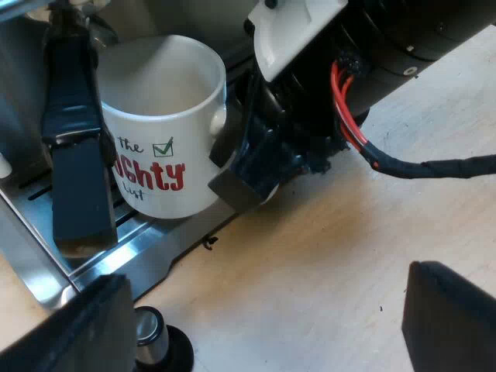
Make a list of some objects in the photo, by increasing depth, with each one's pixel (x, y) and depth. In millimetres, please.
- black portafilter: [80, 145]; 192 mm
- silver espresso machine: [144, 249]; 333 mm

